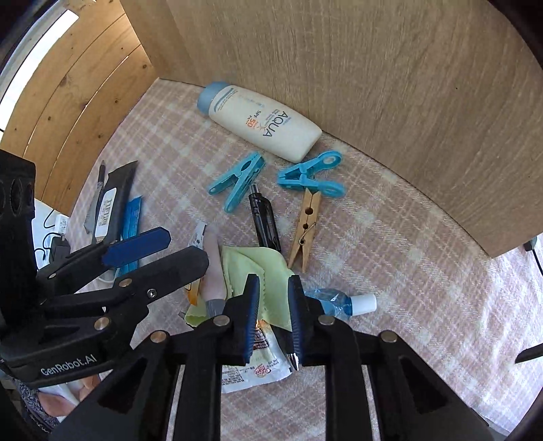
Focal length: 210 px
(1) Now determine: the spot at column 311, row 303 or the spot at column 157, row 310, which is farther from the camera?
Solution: spot at column 157, row 310
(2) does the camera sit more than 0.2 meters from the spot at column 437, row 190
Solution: No
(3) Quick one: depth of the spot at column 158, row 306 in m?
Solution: 0.174
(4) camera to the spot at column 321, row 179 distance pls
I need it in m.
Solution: 0.155
